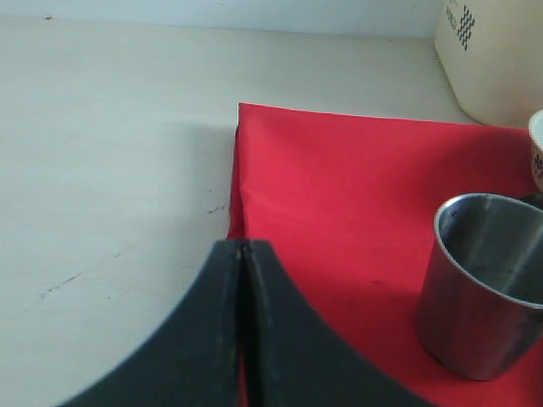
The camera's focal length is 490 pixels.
Input: What is the Euclidean distance from the gripper fingertips to the cup at pixel (497, 277)? Tell me briefly.
Output: 24.0 centimeters, roughly.
